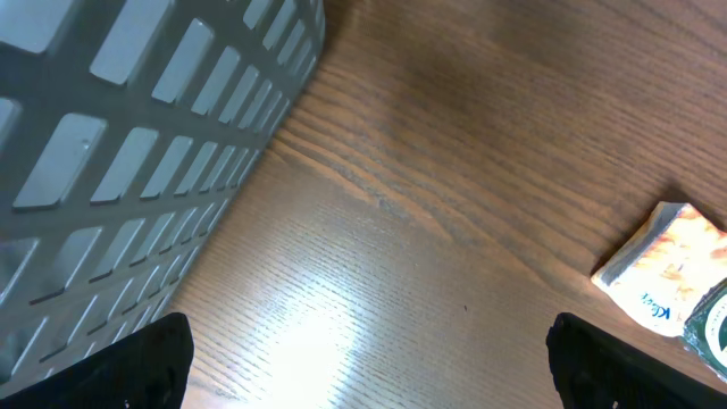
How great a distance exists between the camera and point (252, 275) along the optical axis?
285mm

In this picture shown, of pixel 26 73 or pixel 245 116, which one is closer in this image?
pixel 26 73

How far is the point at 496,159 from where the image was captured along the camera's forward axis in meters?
0.267

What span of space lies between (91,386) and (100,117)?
0.240ft

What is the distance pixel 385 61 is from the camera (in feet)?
0.892

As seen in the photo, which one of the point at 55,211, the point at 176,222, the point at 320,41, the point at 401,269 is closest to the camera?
the point at 55,211

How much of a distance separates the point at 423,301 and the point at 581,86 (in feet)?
0.628

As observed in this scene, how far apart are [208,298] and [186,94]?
199mm

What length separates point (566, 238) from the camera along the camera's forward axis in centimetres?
26.3

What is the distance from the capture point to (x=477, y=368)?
27.1cm

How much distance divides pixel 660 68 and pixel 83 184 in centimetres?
33.8

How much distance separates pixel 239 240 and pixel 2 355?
0.535ft

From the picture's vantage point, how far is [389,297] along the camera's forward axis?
276mm

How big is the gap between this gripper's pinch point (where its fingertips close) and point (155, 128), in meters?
0.103

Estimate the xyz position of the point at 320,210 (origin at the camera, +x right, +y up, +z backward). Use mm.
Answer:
(-35, -4, -279)

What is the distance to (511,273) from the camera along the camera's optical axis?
0.267 meters

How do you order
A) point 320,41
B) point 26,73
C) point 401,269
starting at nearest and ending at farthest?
point 26,73 → point 320,41 → point 401,269

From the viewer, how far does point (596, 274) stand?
257 millimetres

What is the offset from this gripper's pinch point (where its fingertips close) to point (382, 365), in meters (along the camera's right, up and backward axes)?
(0.012, -0.087, -0.182)

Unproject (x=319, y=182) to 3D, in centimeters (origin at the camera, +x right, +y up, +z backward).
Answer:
(-3.6, 1.7, -27.9)

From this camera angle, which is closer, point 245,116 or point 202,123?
point 202,123

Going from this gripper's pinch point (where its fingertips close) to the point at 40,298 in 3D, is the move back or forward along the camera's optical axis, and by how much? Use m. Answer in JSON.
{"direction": "forward", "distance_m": 0.031}

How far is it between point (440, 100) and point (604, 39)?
122mm

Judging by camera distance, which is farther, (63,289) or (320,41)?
(320,41)

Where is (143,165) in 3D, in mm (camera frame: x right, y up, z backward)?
(-84, 15, -138)

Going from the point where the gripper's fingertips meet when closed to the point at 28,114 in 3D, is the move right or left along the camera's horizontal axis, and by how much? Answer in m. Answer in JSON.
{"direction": "left", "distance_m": 0.076}

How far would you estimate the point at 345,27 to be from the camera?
10.79 inches
